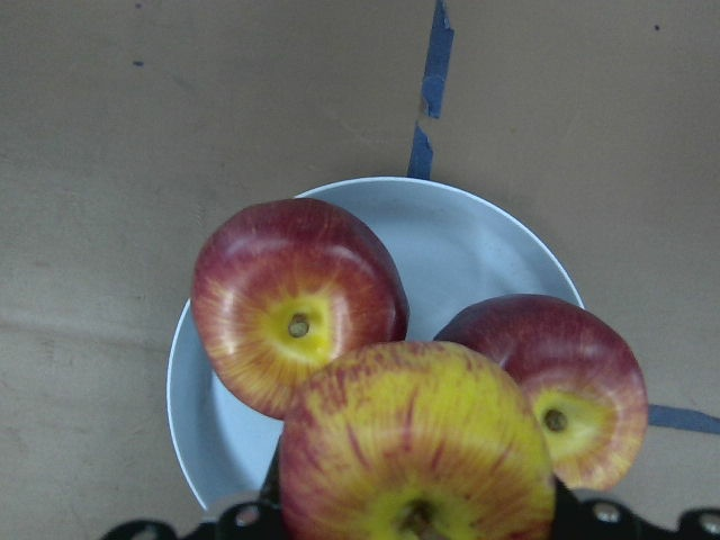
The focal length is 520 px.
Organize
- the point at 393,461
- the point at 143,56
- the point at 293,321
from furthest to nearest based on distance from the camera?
the point at 143,56, the point at 293,321, the point at 393,461

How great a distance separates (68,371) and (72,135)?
0.347 ft

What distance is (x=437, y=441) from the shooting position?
10.7cm

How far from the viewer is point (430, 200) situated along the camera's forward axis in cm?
21.7

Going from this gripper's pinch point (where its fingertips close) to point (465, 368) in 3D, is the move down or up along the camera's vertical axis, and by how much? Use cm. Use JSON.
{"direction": "up", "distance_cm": 3.6}

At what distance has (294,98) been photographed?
0.229 metres

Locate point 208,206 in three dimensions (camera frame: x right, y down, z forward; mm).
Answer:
(-68, -28, 233)

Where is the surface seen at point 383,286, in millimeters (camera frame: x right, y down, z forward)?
(7, 5, 170)

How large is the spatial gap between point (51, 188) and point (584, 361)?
0.228 m

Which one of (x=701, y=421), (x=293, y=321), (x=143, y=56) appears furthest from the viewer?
(x=701, y=421)

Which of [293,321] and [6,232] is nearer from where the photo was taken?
[293,321]

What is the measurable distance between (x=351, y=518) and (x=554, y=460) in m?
0.095

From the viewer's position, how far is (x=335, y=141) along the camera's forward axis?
0.232 metres

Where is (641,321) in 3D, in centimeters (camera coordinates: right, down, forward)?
(13.1, 2.4, 24.5)

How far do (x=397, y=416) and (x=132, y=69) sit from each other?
197 millimetres

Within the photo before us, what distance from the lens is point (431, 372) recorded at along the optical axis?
4.52 inches

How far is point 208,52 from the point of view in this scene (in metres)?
0.226

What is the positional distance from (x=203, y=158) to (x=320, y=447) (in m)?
0.160

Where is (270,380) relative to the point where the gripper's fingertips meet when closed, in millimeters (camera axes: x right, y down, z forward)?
(-41, -22, 7)

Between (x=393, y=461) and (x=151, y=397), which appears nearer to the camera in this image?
(x=393, y=461)

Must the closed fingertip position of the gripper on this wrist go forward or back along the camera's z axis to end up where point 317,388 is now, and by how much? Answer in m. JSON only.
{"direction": "back", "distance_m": 0.041}

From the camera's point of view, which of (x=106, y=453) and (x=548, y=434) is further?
(x=106, y=453)

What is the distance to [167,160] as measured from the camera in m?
0.230

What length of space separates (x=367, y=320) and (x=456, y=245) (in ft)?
0.254

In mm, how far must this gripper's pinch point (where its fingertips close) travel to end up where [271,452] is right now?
99

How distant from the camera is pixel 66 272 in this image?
0.766 feet

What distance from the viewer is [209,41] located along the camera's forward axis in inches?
8.89
